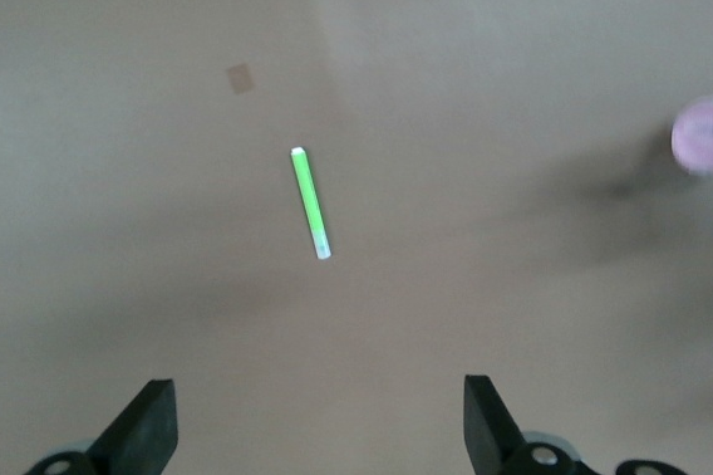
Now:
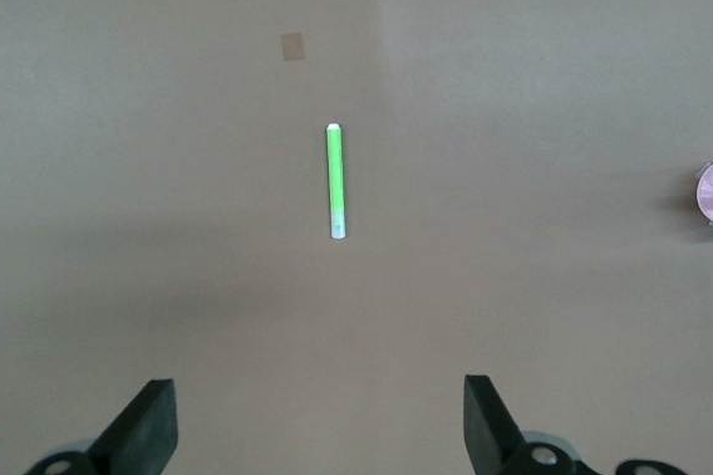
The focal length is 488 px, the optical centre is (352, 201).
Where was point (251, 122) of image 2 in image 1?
[215, 161]
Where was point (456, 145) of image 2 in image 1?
[423, 144]
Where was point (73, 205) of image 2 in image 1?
[59, 275]
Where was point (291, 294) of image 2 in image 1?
[290, 319]
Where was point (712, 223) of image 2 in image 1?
[693, 170]
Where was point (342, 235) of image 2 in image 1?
[327, 255]
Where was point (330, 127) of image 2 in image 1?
[294, 152]
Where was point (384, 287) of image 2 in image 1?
[379, 295]
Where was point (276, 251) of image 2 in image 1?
[267, 282]
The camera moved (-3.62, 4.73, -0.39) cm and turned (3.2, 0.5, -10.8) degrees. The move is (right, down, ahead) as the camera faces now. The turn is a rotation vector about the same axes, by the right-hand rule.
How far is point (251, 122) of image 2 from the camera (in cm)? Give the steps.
Same point in image 1: (215, 161)
Lens distortion: small
With the camera's turn undone = (215, 161) rotated by (-3.2, -0.5, 10.8) degrees = (218, 163)
Shift in y = 163 - 122 = 41 px
Pixels from centre = 163 - 201 = -38 px
Depth = (focal length * move down - pixels from centre * move ahead) / shift = (488 * 4.73 - (-38) * (-0.39)) / 41 = (2308.24 - 14.82) / 41 = 2293.42 / 41 = 55.9 cm
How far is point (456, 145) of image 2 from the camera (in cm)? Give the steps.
Same point in image 1: (423, 144)
Lens distortion: small
With the camera's turn undone = (423, 144) rotated by (-3.2, -0.5, 10.8) degrees = (425, 185)
Shift in y = 185 - 145 = 40 px
Pixels from centre = 185 - 201 = -16 px
Depth = (focal length * move down - pixels from centre * move ahead) / shift = (488 * 4.73 - (-16) * (-0.39)) / 40 = (2308.24 - 6.24) / 40 = 2302 / 40 = 57.5 cm
